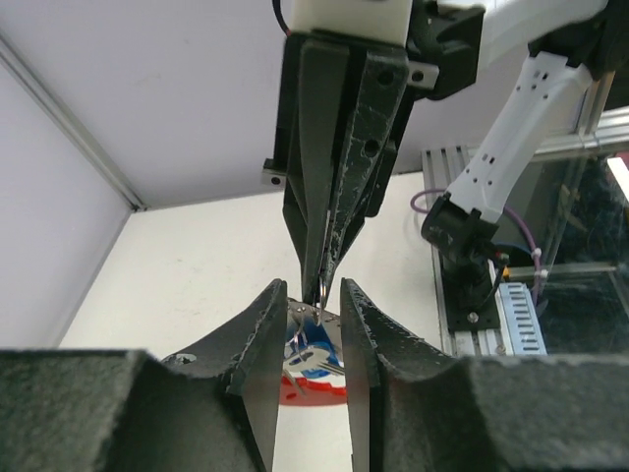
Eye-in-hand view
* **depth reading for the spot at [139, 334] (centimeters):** 69.5
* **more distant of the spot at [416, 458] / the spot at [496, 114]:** spot at [496, 114]
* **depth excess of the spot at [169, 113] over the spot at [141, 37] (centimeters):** 11.8
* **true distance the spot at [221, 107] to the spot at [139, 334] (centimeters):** 45.5
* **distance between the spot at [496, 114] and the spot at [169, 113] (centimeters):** 64.0
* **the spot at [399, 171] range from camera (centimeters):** 83.2
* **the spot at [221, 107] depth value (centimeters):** 75.1
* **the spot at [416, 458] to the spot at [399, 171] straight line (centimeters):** 82.1
